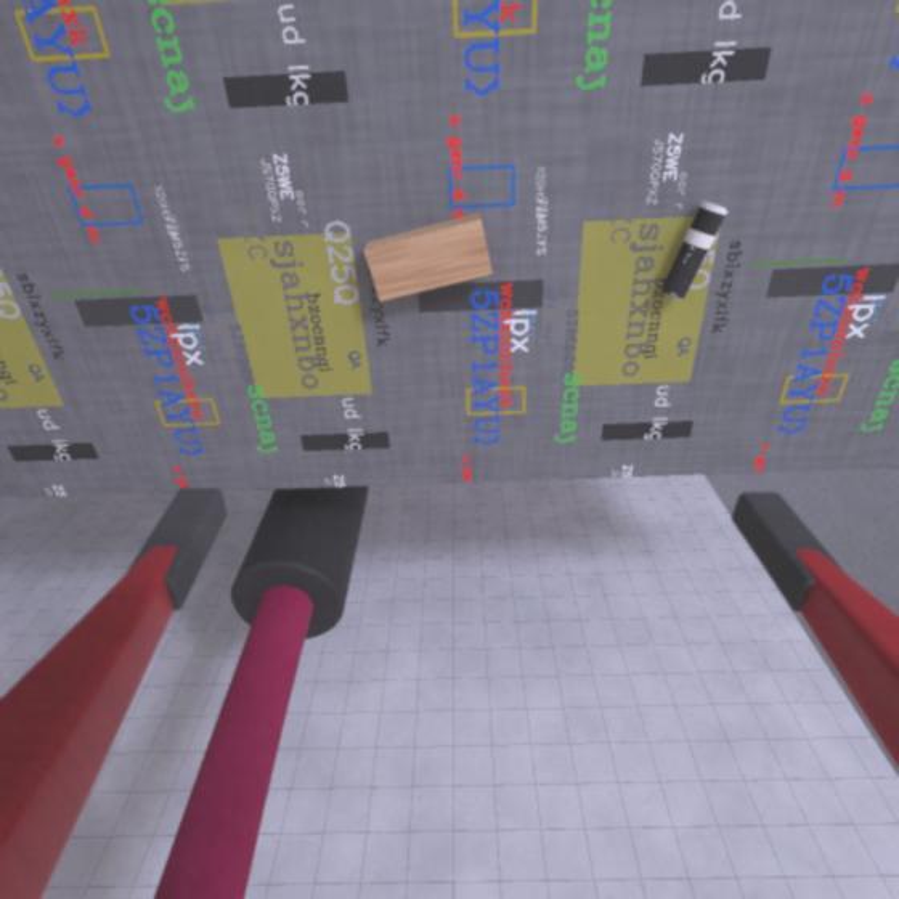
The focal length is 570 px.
Operator: how far do the fingers have to go forward to get to the block
(in cm) Return JSON.
Robot: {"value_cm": 22.9}
Operator: Along the approach direction, how far must the gripper still advance to reach the spot at column 702, row 365 (cm)? Return JSON.
Robot: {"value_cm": 24.5}
Operator: From the wrist camera, does the battery show up left or right of the gripper? Return JSON.
Robot: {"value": "right"}
Operator: I want to know the distance between the gripper fingertips and the spot at column 663, row 97. (in cm) Return JSON.
Robot: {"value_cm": 27.5}
